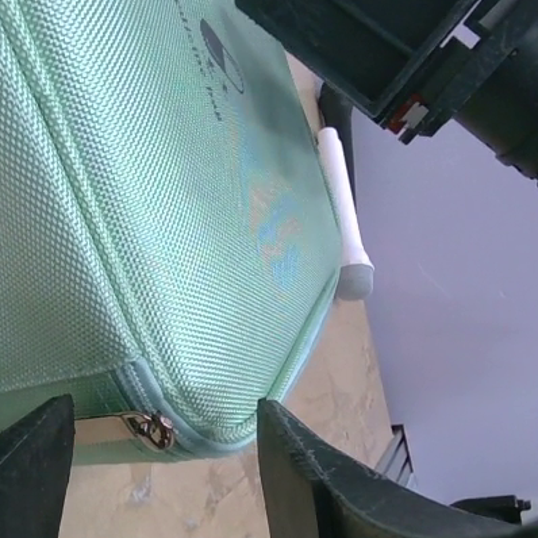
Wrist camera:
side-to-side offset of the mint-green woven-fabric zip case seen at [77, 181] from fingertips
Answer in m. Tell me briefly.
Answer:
Best guess: 0.021 m to the left.
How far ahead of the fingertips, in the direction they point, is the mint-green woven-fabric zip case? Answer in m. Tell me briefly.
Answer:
That'd be 0.035 m.
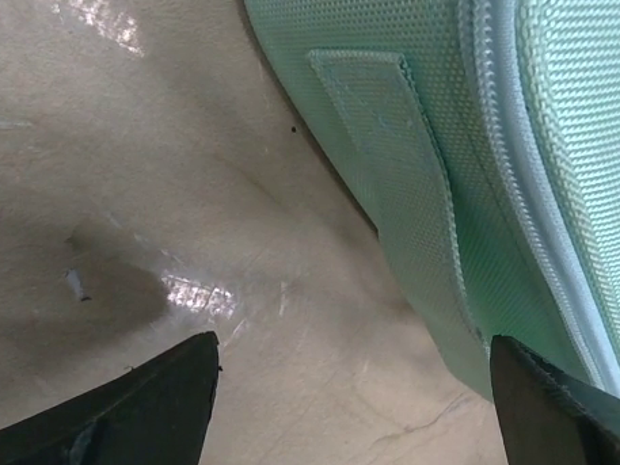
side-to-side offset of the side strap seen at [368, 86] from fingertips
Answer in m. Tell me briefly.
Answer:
Best guess: 0.005 m to the right.
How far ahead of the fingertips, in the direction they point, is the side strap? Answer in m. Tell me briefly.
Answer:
That'd be 0.019 m.
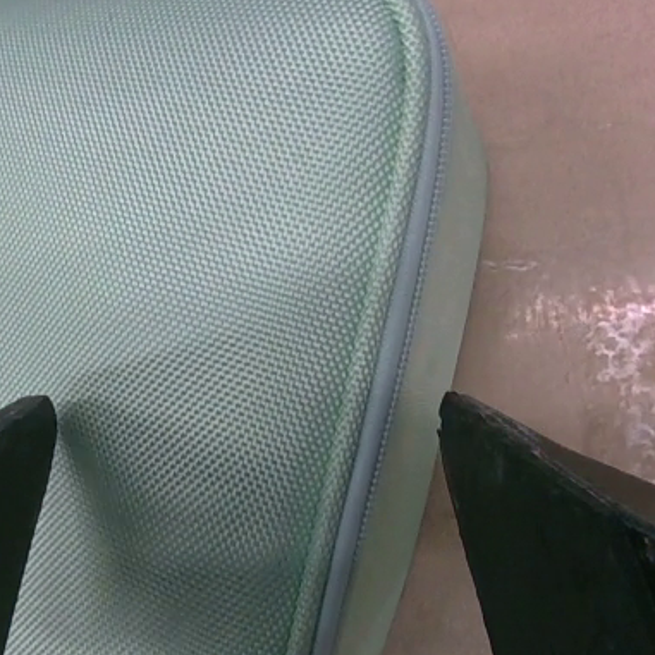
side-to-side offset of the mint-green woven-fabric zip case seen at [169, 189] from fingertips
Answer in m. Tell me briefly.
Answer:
Best guess: 0.016 m to the left.
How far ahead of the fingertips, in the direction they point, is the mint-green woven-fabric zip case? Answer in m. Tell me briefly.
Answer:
That'd be 0.038 m.
